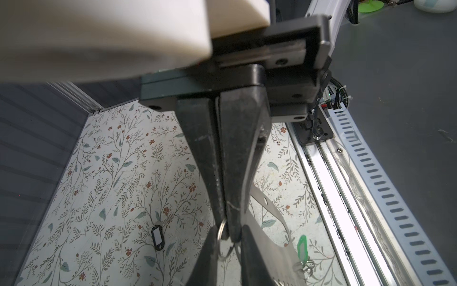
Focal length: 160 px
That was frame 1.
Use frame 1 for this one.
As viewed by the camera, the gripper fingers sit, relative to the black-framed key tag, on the right.
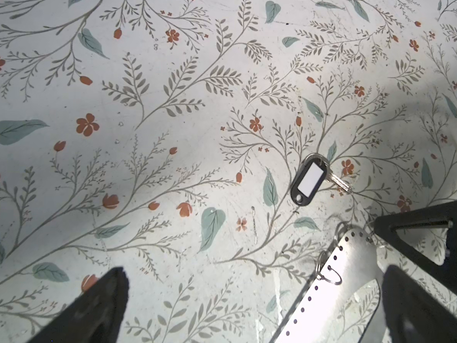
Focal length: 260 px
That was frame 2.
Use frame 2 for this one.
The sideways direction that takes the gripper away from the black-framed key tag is left.
